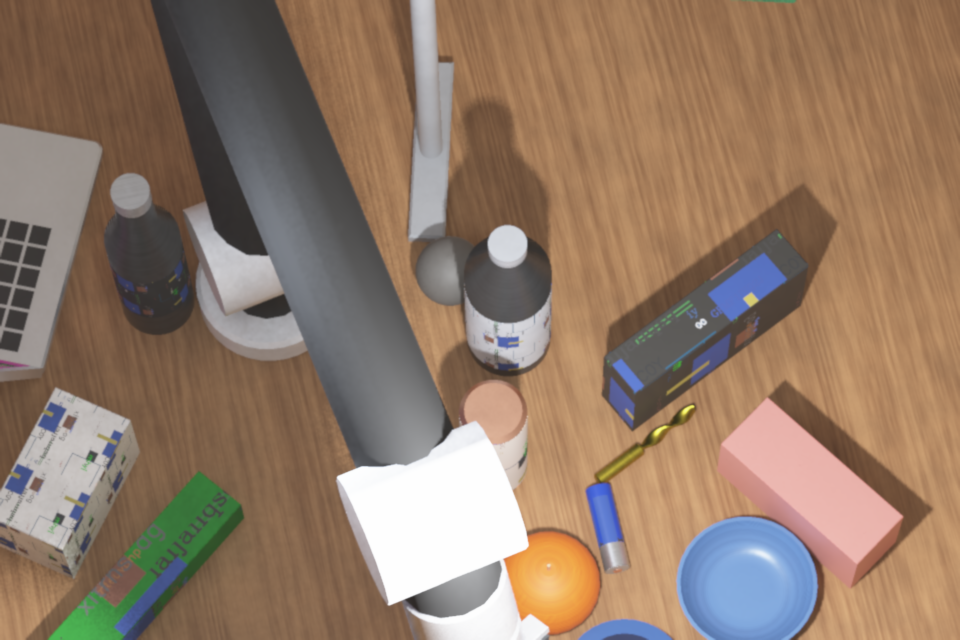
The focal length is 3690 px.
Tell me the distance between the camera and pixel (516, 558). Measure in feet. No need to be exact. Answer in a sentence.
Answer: From where the picture was taken, pixel (516, 558) is about 9 ft away.
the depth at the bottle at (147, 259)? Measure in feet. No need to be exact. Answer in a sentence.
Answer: The picture puts the bottle at (147, 259) at a depth of 9 ft.
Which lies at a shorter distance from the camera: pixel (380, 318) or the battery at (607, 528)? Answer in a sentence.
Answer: In the depth comparison of pixel (380, 318) and the battery at (607, 528), the closer one is pixel (380, 318).
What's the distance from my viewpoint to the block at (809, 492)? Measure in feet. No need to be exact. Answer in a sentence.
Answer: The block at (809, 492) has a depth from the camera of 9 ft.
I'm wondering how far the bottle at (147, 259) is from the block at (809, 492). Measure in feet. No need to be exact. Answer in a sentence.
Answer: The bottle at (147, 259) lies at a distance from the block at (809, 492) of about 2 ft.
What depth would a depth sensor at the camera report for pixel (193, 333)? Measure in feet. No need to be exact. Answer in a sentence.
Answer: Pixel (193, 333) is at a depth of 10 ft.
